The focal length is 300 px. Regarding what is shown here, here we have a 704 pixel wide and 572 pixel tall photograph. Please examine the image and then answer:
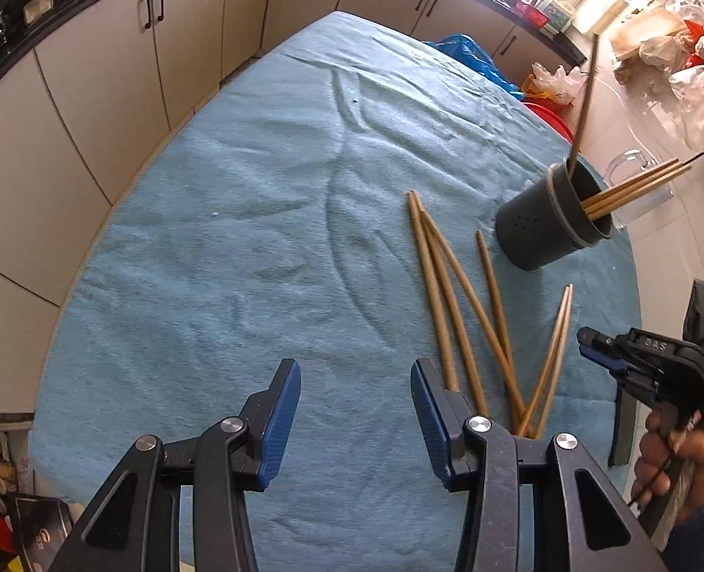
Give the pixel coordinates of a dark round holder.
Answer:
(549, 217)

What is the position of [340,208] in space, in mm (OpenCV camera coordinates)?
(-9, -59, 227)

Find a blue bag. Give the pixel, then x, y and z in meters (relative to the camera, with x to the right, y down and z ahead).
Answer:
(466, 55), at (0.318, -0.650, 0.618)

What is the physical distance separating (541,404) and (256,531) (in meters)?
0.255

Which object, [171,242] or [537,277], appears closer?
[171,242]

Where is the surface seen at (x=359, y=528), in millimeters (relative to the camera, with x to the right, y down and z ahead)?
(4, 162, 153)

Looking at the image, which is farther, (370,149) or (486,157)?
(486,157)

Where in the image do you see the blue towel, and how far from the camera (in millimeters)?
(242, 236), 197 millimeters

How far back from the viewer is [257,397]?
0.302 feet

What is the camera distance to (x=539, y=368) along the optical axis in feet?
0.786

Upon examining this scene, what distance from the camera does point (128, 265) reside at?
6.49 inches

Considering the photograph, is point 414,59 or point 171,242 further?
point 414,59

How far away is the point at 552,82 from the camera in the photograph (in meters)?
0.762

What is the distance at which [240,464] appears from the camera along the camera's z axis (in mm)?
65

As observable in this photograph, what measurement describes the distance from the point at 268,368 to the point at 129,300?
105 millimetres

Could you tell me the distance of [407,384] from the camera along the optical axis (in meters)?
0.199

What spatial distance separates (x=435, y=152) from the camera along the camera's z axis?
0.283 meters

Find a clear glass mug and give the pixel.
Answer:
(657, 197)

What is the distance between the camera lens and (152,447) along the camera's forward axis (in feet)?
0.201

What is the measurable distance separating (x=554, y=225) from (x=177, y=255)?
290 mm

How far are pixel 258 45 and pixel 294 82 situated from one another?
1.486m
